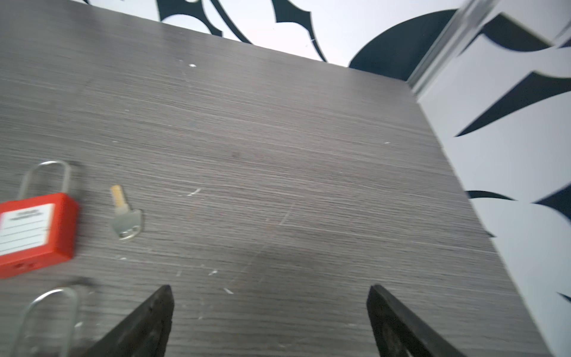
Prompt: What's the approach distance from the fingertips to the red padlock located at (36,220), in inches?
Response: About 2.2 inches along the axis.

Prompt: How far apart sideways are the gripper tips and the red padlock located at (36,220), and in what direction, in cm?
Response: From here, 16.7 centimetres left.

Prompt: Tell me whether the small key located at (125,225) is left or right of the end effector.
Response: left

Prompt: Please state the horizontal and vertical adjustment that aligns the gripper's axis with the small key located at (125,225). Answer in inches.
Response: Move 4.8 inches left and 0.8 inches down.

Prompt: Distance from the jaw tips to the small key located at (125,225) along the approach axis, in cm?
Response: About 7.5 centimetres.

